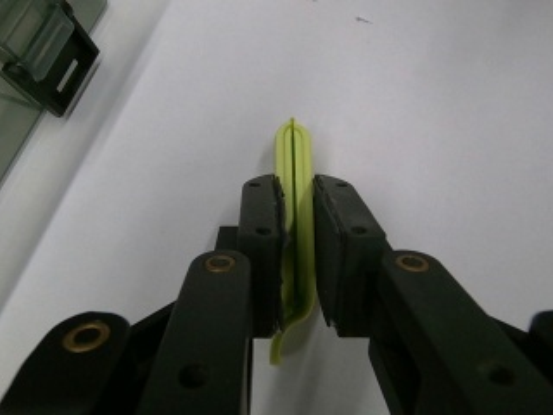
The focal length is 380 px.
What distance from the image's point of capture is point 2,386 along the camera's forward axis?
0.333ft

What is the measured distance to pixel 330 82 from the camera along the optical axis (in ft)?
0.424

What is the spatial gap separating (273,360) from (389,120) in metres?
0.084

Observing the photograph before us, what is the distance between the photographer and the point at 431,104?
0.127 m

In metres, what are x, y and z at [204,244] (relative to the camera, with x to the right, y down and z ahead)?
(-0.022, 0.011, 0.113)

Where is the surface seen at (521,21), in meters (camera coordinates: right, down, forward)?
(0.089, -0.068, 0.137)

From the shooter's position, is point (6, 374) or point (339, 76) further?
point (339, 76)

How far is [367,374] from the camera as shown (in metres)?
0.103

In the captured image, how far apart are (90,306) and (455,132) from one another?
4.97 inches

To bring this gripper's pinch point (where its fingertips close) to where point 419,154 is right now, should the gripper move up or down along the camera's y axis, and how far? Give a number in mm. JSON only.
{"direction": "up", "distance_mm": 19}

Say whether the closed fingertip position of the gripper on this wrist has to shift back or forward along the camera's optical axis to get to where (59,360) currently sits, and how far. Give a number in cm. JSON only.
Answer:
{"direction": "back", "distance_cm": 5.9}

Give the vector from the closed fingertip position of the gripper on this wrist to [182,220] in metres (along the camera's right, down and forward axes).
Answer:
(-0.037, 0.002, 0.003)

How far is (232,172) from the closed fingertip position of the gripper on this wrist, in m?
0.027

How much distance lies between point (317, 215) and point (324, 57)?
6.6 centimetres

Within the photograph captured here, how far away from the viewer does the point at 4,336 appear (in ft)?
0.344

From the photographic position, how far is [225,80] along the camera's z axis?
129mm

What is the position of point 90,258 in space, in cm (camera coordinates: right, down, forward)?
(-5.6, 1.5, 11.2)

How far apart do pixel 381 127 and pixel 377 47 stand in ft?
0.103

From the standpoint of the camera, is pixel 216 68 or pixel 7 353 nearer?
pixel 7 353

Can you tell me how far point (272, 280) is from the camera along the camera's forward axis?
0.078m

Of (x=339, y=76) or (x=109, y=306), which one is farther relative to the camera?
(x=339, y=76)

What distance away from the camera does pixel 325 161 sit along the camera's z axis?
0.397 ft

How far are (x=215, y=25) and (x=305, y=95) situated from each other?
4.3 cm

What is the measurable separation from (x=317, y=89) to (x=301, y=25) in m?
0.027

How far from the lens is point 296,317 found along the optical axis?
0.325 ft
